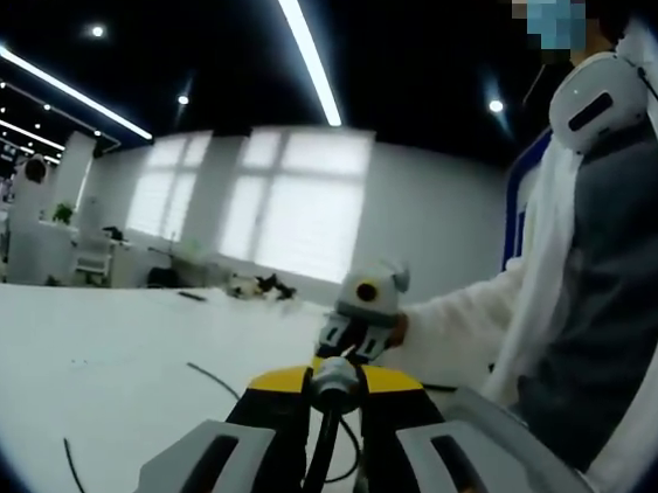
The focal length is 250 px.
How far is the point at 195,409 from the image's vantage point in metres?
0.359

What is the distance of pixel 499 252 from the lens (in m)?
2.157

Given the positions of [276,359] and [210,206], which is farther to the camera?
[210,206]

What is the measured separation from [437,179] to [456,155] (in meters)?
0.400

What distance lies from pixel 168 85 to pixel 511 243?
4.600 m

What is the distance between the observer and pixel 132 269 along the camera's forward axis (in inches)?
57.65

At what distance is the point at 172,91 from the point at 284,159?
2.085m

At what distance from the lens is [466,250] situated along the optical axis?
224.6cm

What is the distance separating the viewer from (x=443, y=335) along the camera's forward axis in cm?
33.6

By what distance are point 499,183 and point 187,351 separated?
3021 mm

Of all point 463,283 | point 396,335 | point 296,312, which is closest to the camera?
point 396,335

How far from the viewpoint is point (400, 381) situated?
8.6 cm

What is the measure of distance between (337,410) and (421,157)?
277.6cm

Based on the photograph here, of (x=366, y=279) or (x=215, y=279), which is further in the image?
(x=215, y=279)

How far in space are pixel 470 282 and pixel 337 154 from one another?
6.484 feet

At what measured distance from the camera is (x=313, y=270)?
2540 millimetres

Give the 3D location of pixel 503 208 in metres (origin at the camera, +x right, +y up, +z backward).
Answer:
(1.895, 0.433, -2.196)

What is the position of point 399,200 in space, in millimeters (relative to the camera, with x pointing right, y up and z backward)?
(719, 479, -2449)

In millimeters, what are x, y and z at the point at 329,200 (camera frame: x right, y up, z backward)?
(-1, 490, -2593)

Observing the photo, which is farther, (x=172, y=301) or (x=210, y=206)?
(x=210, y=206)

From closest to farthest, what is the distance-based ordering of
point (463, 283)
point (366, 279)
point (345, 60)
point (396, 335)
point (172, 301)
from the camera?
1. point (366, 279)
2. point (396, 335)
3. point (172, 301)
4. point (345, 60)
5. point (463, 283)

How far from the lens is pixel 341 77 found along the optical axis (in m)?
2.103

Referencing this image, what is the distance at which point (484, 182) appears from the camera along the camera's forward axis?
7.463 feet
